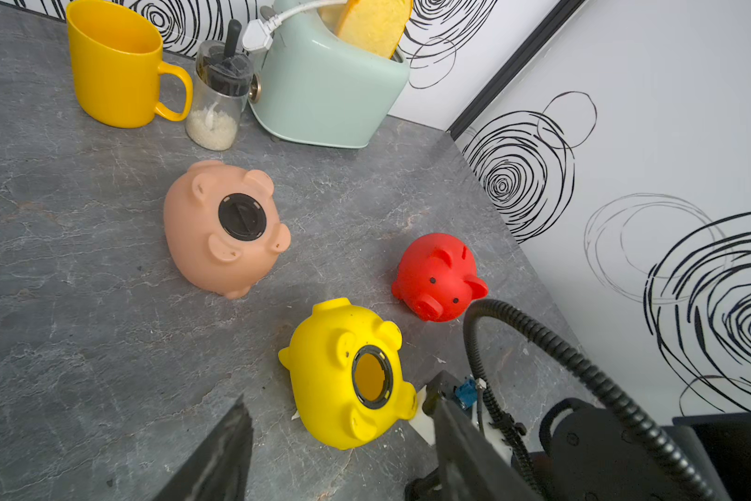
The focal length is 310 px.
Query: To measure how far the black plug is from the gripper, holding the tape's zero end at the black plug, which way would the tape run as seen from the camera, right or left?
Result: right
Query: To centre the black plug, which direction would be counterproductive to pan, left or right?
Result: right
